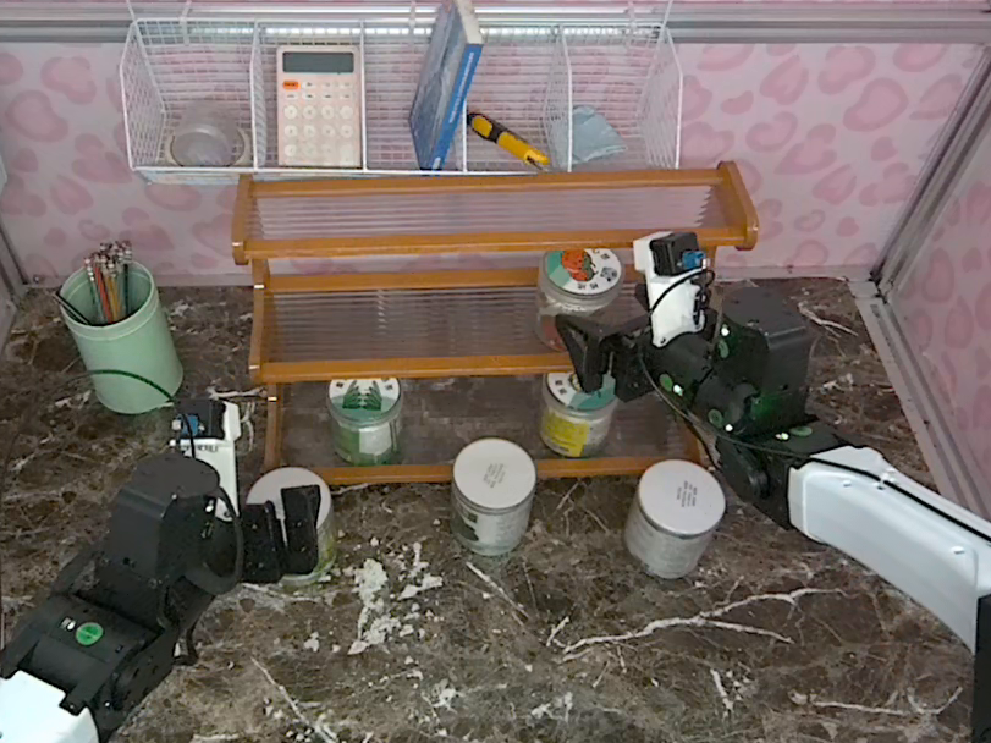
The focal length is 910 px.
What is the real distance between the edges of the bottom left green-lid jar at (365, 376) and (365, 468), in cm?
10.6
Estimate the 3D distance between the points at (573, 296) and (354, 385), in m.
0.256
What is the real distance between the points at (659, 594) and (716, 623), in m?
0.061
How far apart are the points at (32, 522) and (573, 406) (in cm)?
60.5
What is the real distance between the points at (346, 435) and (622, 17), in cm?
53.0
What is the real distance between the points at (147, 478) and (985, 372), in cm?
99.4
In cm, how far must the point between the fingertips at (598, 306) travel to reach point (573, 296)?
2.8
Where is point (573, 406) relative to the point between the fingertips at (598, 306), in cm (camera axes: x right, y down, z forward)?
-0.6, 10.2, 9.6
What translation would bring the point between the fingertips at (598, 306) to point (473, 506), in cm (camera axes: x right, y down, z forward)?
-11.7, 19.8, 3.4
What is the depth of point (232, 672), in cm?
89.4
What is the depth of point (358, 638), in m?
0.916
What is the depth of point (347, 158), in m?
0.972
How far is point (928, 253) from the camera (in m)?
1.196
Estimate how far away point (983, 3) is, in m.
0.973
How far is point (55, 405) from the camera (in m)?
1.110
